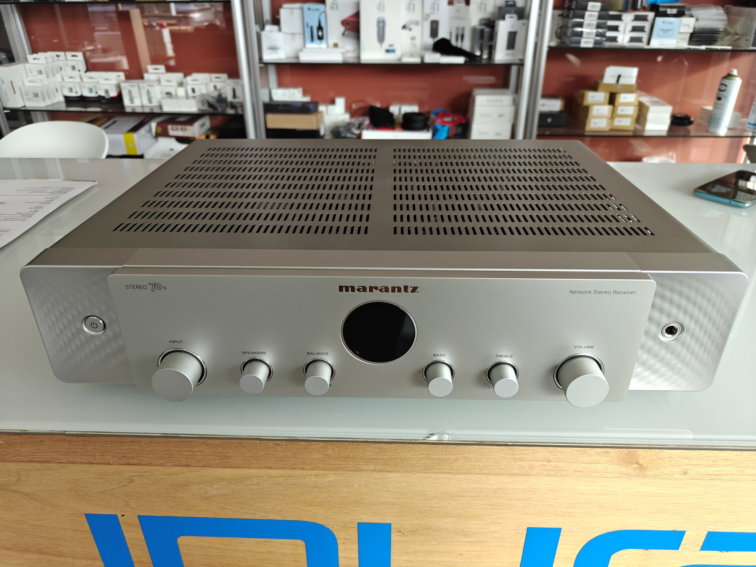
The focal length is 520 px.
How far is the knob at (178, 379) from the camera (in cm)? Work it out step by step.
Endpoints: (191, 353), (162, 398)
Actual span ≈ 3.4 cm
Span in pixels = √((191 - 162)² + (398 - 353)²) = 54 px
Distance from the camera = focal length · actual span / span in pixels = 520 · 3.4 / 54 = 32.7 cm
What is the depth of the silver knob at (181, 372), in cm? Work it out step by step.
Endpoints: (191, 353), (162, 398)
Actual span ≈ 3.4 cm
Span in pixels = √((191 - 162)² + (398 - 353)²) = 54 px
Distance from the camera = focal length · actual span / span in pixels = 520 · 3.4 / 54 = 32.7 cm
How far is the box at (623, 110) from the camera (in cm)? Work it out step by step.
Endpoints: (613, 110), (637, 111)
Actual span ≈ 9.6 cm
Span in pixels = √((637 - 613)² + (111 - 110)²) = 24 px
Distance from the camera = focal length · actual span / span in pixels = 520 · 9.6 / 24 = 208.0 cm
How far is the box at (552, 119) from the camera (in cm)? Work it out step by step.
Endpoints: (538, 119), (566, 119)
Actual span ≈ 11.7 cm
Span in pixels = 566 - 538 = 28 px
Distance from the camera = focal length · actual span / span in pixels = 520 · 11.7 / 28 = 217.3 cm
